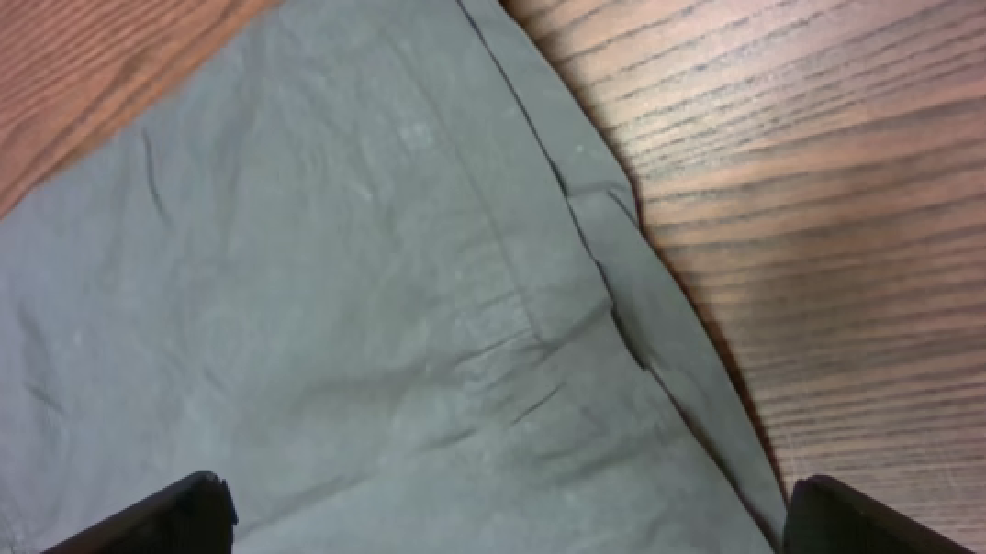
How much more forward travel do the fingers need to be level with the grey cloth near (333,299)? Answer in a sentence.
The grey cloth near (333,299) lies ahead of the gripper tips, along the gripper axis, by 17.0 cm.

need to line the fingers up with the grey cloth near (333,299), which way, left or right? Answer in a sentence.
The lateral correction needed for the grey cloth near (333,299) is to the left.

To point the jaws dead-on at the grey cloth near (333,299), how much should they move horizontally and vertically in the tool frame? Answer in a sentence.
To center the grey cloth near (333,299) on the tool axis, the gripper moves 8.0 cm left and 4.6 cm down.

